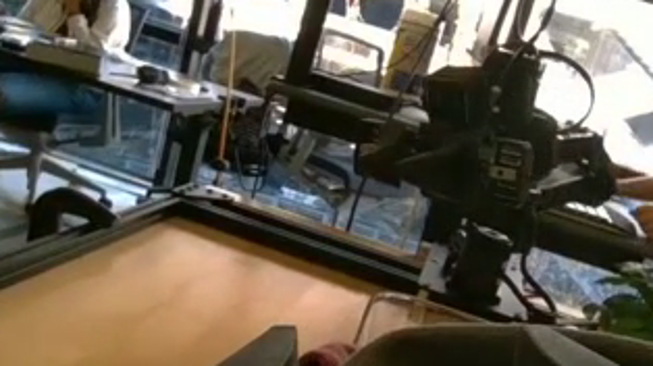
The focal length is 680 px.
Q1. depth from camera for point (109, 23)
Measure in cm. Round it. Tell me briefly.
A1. From the viewpoint of this photo, point (109, 23) is 302 centimetres away.

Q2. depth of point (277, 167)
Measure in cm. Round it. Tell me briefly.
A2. Point (277, 167) lies at roughly 310 centimetres from the camera.

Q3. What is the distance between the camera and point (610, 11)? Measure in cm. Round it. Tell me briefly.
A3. Point (610, 11) has a depth from the camera of 333 centimetres.

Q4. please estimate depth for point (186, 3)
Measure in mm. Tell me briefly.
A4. Point (186, 3) has a depth from the camera of 3572 millimetres.

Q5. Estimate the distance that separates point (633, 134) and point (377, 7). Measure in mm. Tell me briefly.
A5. Point (633, 134) and point (377, 7) are 2405 millimetres apart.

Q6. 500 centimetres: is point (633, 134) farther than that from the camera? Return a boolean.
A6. false

